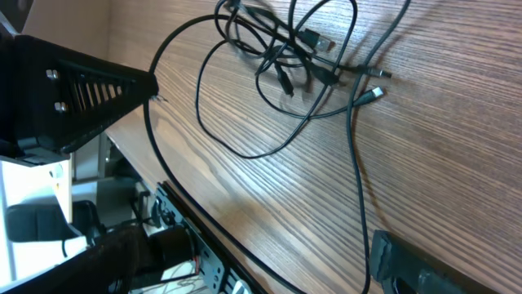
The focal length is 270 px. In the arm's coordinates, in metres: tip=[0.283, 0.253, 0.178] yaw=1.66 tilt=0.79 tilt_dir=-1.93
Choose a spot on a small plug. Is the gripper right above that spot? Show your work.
Small plug: pixel (370, 95)
Spot straight below the gripper: (403, 169)
Error right in the image ≈ -0.031 m
Error up in the image ≈ 0.066 m
Image right, in the arm's axes = (cos(yaw), sin(yaw)) = (cos(1.66), sin(1.66)) = (-0.089, 0.996)
Image up, in the arm's axes = (-sin(yaw), cos(yaw)) = (-0.996, -0.089)
Move = error right × image right + error up × image up = -0.031 × (-0.089, 0.996) + 0.066 × (-0.996, -0.089) = (-0.063, -0.037) m
Goal = tip + move = (0.283, 0.253) + (-0.063, -0.037) = (0.220, 0.216) m
Distance to move = √((-0.063)² + (-0.037)²) = 0.073 m
Lined up (within 0.02 m)? 0.073 ≥ 0.02, so no
